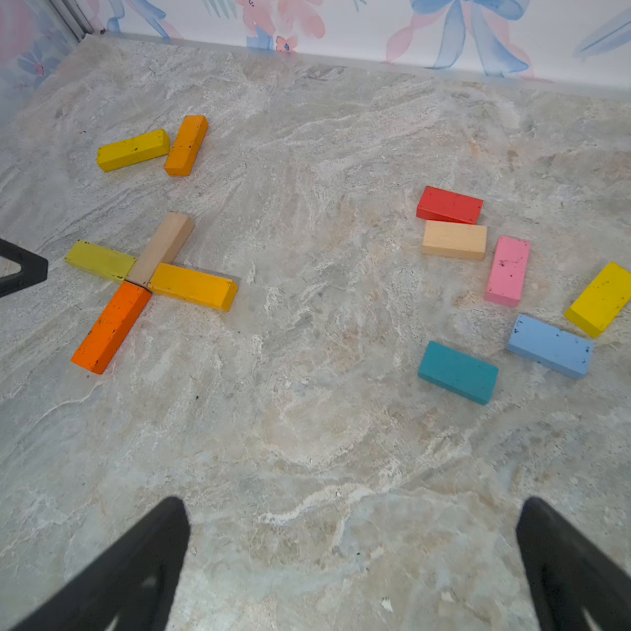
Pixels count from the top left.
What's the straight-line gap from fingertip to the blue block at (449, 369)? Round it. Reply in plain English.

The Euclidean distance from the gripper fingertips to the blue block at (449, 369) is 9 inches.

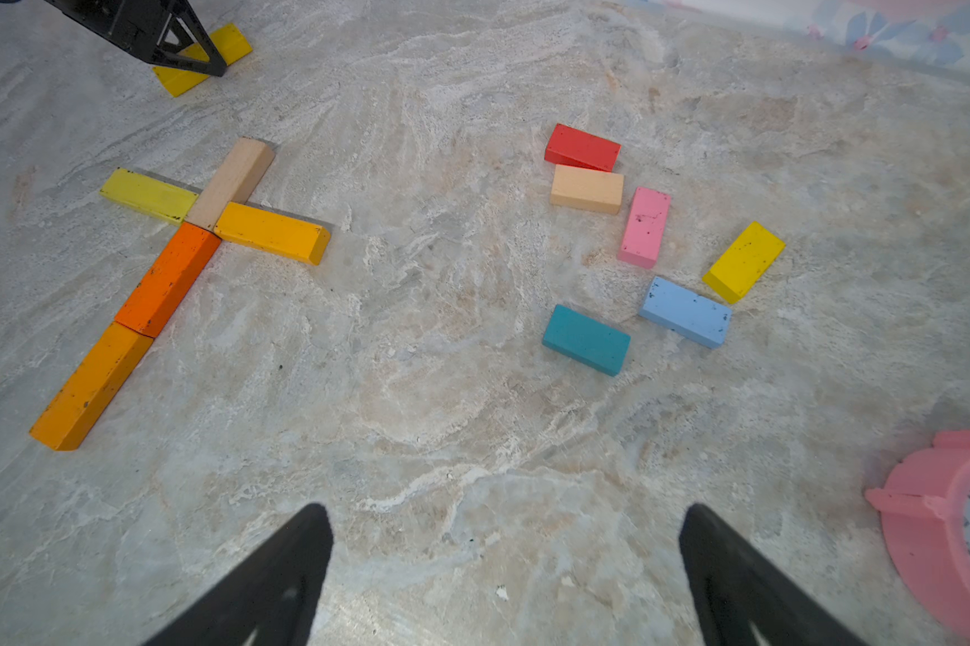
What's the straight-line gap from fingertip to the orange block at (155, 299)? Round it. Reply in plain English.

The Euclidean distance from the gripper fingertips to the orange block at (155, 299) is 14 inches.

